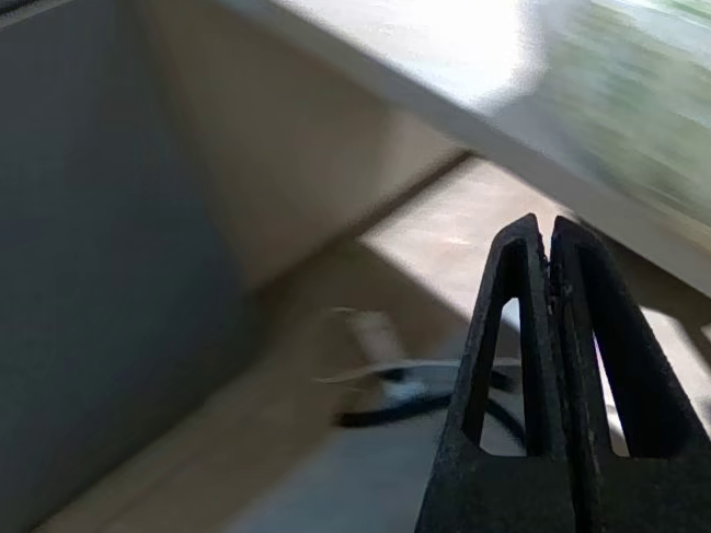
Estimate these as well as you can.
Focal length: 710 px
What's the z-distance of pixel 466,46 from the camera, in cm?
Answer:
About 60.0 centimetres
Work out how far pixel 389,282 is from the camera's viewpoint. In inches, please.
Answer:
About 59.0 inches
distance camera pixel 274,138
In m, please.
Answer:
About 1.251 metres
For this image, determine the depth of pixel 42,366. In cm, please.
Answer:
About 107.2 centimetres
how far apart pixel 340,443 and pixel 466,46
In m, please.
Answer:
About 0.835 metres
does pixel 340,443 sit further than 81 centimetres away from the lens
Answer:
Yes
